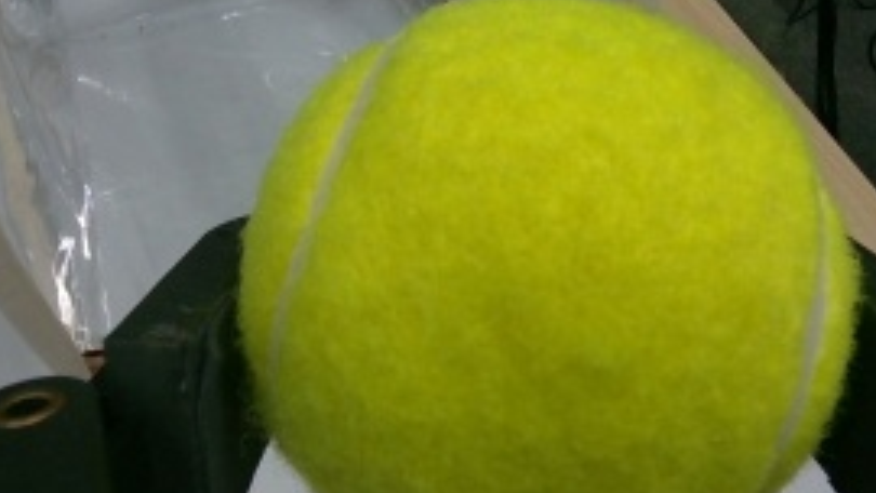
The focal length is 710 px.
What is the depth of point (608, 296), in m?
0.059
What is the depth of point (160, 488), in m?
0.070
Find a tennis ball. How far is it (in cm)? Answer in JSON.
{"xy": [549, 264], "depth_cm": 5.9}
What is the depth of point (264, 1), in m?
0.392
